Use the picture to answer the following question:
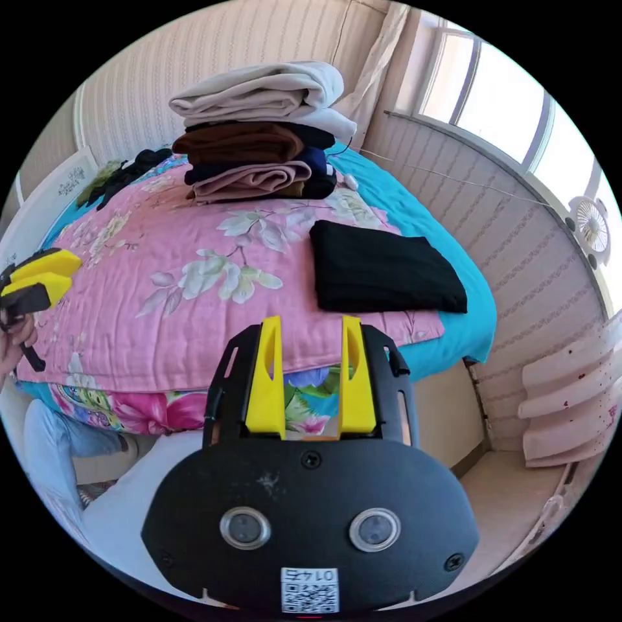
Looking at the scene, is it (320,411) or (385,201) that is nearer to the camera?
(320,411)

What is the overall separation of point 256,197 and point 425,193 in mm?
1306

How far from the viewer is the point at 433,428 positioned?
0.863 m

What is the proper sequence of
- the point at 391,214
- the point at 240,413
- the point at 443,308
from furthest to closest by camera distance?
the point at 391,214 → the point at 443,308 → the point at 240,413

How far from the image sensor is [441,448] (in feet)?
2.632

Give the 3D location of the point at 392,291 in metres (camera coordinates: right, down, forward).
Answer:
(0.118, -0.040, 0.252)

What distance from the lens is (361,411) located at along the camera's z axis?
0.209ft

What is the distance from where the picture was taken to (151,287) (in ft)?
0.796

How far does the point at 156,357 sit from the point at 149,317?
6.9 cm

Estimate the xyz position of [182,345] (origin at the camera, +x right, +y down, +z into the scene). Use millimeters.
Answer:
(-181, 37, 214)

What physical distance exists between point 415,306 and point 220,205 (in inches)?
18.59

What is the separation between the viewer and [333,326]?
0.791 ft

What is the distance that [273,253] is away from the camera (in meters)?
0.297

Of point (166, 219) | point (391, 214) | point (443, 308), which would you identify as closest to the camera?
point (443, 308)

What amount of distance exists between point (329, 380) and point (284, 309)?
4.43 inches

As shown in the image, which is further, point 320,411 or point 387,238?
point 387,238

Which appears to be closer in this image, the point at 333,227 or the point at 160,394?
the point at 160,394

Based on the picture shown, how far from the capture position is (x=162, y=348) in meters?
0.208

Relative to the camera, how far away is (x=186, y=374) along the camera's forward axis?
205mm

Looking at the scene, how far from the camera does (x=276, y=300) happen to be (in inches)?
9.85

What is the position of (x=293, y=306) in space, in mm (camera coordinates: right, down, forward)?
(-27, -18, 248)

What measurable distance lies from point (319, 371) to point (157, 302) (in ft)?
0.914

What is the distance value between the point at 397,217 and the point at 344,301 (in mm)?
374
